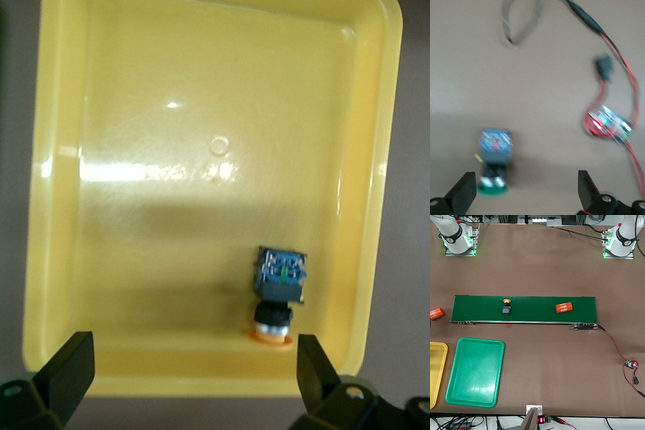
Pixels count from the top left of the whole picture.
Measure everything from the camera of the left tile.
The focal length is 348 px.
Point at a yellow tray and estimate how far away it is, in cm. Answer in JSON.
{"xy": [58, 268], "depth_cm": 26.0}
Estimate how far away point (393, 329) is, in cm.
32.1
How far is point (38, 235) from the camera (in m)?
0.245
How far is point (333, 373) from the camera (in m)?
0.117
